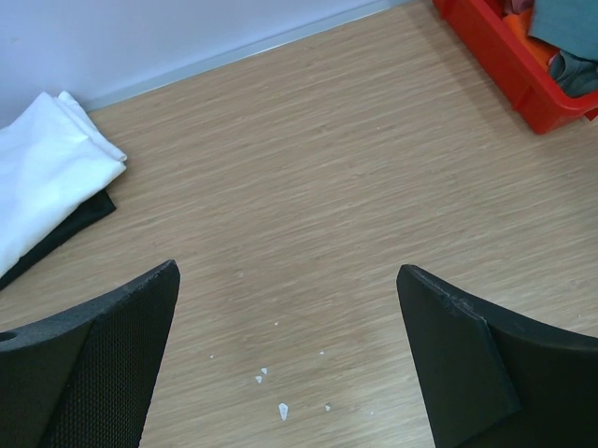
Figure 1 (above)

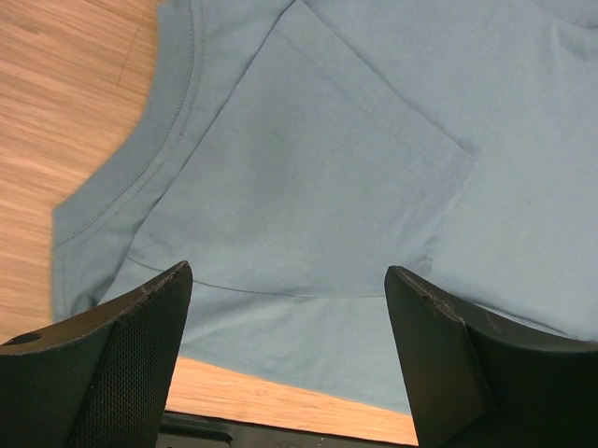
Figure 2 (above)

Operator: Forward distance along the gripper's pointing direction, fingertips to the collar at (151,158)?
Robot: About 110 mm, forward only.
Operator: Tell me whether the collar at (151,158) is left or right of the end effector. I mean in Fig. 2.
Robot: From what I can see, left.
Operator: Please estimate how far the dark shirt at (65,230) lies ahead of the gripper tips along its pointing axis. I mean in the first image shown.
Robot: 218 mm.
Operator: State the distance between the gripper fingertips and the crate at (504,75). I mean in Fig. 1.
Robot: That's about 432 mm.
